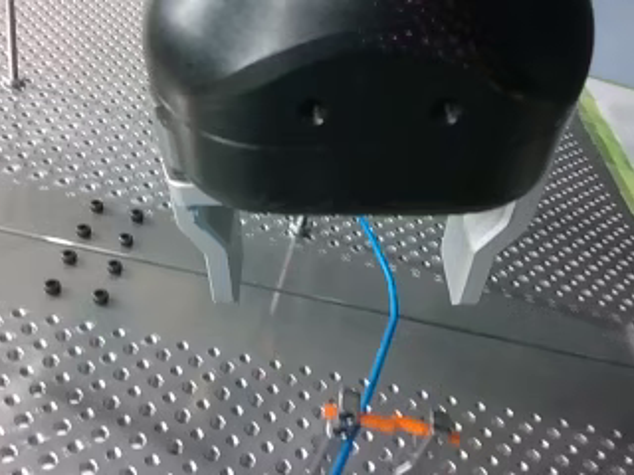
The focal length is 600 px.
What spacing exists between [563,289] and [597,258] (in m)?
0.08

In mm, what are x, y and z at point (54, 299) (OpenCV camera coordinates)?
(-167, 40, 378)

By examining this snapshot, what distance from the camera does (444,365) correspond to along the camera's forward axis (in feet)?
1.40

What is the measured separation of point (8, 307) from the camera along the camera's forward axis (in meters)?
0.36

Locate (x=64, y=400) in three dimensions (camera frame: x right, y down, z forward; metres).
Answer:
(-0.139, 0.090, 0.326)

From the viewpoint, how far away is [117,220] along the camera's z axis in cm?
45.2

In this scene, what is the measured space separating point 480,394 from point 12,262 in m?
0.33

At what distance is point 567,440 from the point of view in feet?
1.32

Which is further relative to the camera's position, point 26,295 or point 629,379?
point 629,379

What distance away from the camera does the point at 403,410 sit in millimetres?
384

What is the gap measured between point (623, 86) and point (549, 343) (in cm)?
76.9

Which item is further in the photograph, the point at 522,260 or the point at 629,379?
the point at 522,260

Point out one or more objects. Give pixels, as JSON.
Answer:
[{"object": "blue cable", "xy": [393, 315]}, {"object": "orange clip", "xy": [379, 422]}]

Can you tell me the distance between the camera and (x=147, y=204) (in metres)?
0.48

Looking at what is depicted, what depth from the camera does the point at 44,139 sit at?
506mm

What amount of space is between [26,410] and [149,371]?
6.9 centimetres

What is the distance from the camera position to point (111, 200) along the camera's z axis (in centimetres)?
46.8

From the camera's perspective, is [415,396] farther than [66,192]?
No
